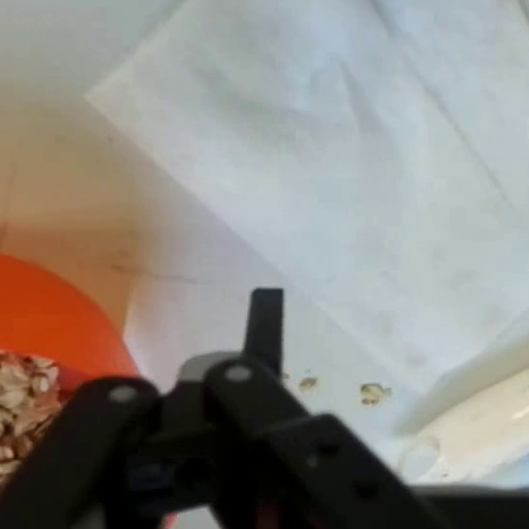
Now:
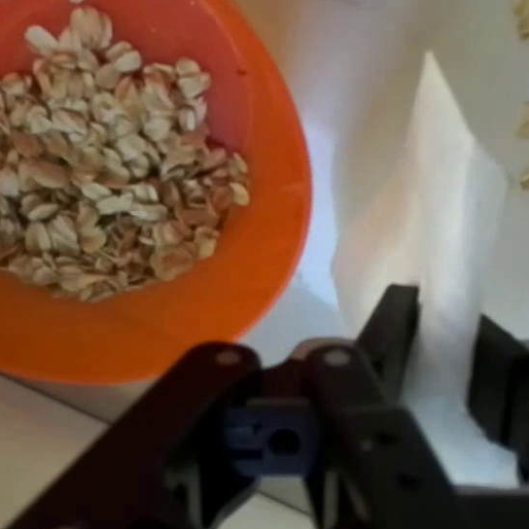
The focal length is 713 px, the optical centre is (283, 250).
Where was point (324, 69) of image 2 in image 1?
[166, 329]
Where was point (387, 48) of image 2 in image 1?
[220, 309]
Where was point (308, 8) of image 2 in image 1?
[153, 289]
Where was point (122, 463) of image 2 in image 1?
on the gripper
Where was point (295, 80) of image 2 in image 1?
[140, 339]
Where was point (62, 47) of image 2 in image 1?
out of view
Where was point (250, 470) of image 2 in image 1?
on the gripper
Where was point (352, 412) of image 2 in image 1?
on the gripper
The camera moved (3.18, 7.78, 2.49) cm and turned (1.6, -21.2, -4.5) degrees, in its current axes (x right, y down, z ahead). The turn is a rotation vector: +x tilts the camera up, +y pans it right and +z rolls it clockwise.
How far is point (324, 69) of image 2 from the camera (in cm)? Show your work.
In image 1: (166, 329)
Lens distortion: small
Corrected for the turn = (166, 329) rotated by (-1.6, 21.2, 4.5) degrees = (426, 351)
Parallax in y = 351 - 69 = 282 px
Pixels from centre = 351 - 250 = 101 px
Depth = (focal length * move down - pixels from centre * move ahead) / parallax = (713 * 7.78 - 101 * 2.49) / 282 = (5547.14 - 251.49) / 282 = 5295.65 / 282 = 18.8 cm
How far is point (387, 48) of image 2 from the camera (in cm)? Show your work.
In image 1: (220, 309)
Lens distortion: small
Corrected for the turn = (220, 309) rotated by (-1.6, 21.2, 4.5) degrees = (484, 337)
Parallax in y = 337 - 48 = 289 px
Pixels from centre = 337 - 250 = 87 px
Depth = (focal length * move down - pixels from centre * move ahead) / parallax = (713 * 7.78 - 87 * 2.49) / 289 = (5547.14 - 216.63) / 289 = 5330.51 / 289 = 18.4 cm
